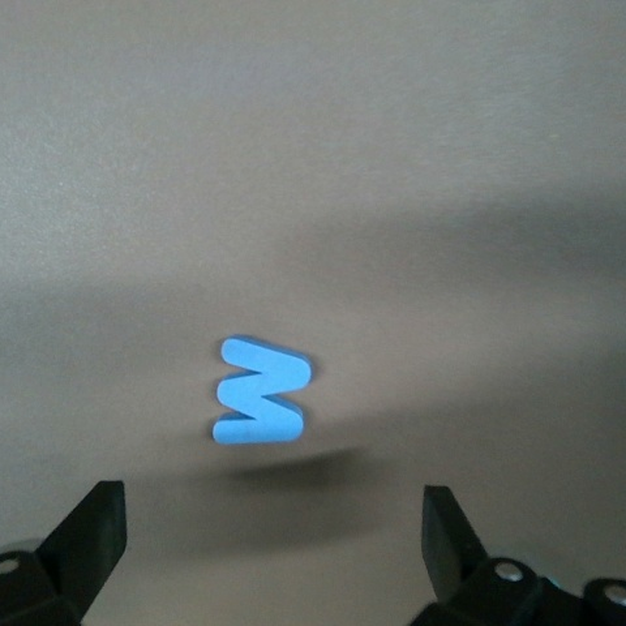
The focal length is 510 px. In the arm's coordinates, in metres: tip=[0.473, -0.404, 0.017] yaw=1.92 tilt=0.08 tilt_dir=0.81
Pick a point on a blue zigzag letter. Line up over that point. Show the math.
Blue zigzag letter: pixel (266, 417)
Spot straight below the gripper: (276, 474)
Offset right in the picture ≈ -0.003 m
Offset up in the picture ≈ 0.023 m
Picture right, in the arm's axes = (cos(yaw), sin(yaw)) = (cos(1.92), sin(1.92)) = (-0.342, 0.940)
Picture up, in the arm's axes = (-sin(yaw), cos(yaw)) = (-0.940, -0.342)
Move = offset right × picture right + offset up × picture up = -0.003 × (-0.342, 0.940) + 0.023 × (-0.940, -0.342) = (-0.021, -0.011) m
Goal = tip + move = (0.473, -0.404) + (-0.021, -0.011) = (0.452, -0.415) m
Length of the move = √((-0.021)² + (-0.011)²) = 0.024 m
Lined up to begin with (within 0.02 m)? 0.024 ≥ 0.02, so no
